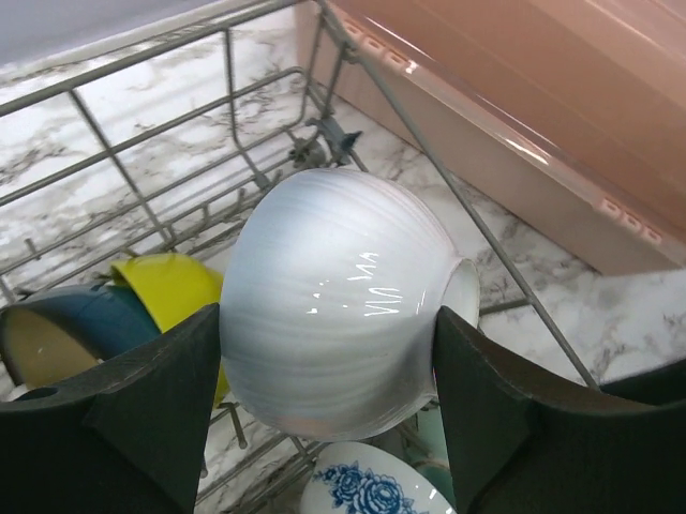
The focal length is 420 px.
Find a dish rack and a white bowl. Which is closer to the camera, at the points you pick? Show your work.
Dish rack: at (208, 224), depth ≈ 37.1 cm
White bowl: at (344, 267), depth ≈ 13.3 cm
Compare the depths: 13.3 < 37.1
Closer to the camera: white bowl
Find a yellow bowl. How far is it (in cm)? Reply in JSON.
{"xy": [173, 284], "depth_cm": 23.9}
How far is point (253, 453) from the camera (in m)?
0.333
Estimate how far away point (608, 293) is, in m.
0.436
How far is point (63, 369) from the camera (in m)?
0.210
